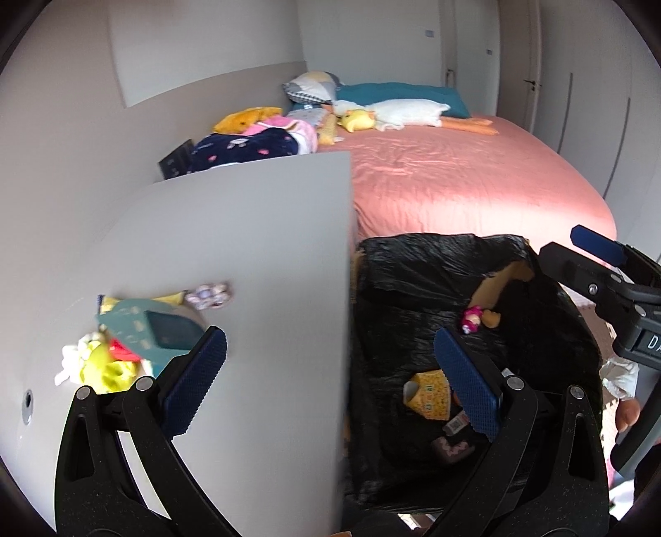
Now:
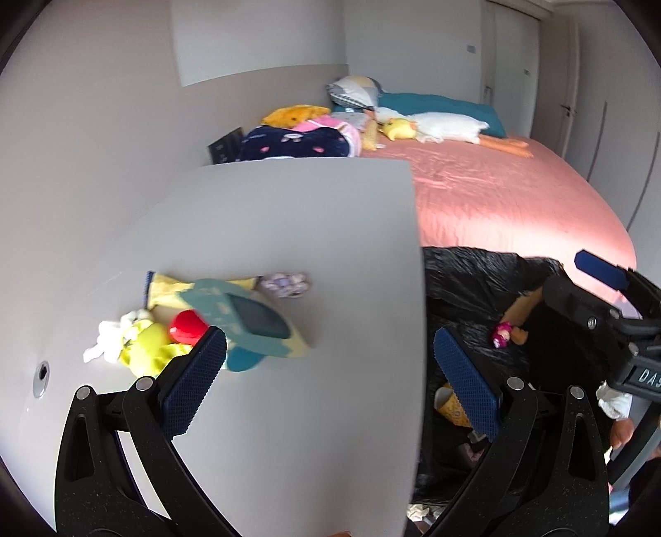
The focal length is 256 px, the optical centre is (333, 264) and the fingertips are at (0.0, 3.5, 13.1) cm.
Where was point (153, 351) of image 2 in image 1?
[101, 369]
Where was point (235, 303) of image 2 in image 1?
[151, 320]
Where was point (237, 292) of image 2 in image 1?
[157, 309]
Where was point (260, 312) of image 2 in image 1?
[177, 326]
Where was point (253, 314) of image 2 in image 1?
[169, 328]
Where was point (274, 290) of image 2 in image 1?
[196, 303]
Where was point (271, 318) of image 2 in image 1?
[188, 331]
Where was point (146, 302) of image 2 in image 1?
[99, 324]
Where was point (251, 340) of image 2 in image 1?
[161, 355]
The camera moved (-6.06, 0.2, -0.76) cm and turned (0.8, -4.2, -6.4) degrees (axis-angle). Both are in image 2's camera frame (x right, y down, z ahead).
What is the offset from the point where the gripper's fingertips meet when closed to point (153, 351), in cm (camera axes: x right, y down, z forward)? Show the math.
Same point in image 1: (101, 369)
Lens distortion: too large to triangulate
Depth ~ 16.4 cm
Right of the camera ~ -14.9 cm
Down from the camera ~ 7.3 cm
From the fingertips = (right, down, depth) - fingertips = (-14.9, 7.3, 16.4) - (0.0, 3.5, 13.1) = (-14.9, 3.8, 3.3) cm
Between the fingers? no
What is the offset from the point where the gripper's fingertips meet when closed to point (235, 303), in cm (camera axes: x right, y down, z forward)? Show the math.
Same point in image 1: (151, 320)
Lens distortion: too large to triangulate
Depth ~ 17.5 cm
Right of the camera ~ -7.1 cm
Down from the camera ~ 2.9 cm
From the fingertips = (right, down, depth) - fingertips = (-7.1, 2.9, 17.5) - (0.0, 3.5, 13.1) = (-7.1, -0.6, 4.4) cm
Between the fingers? no
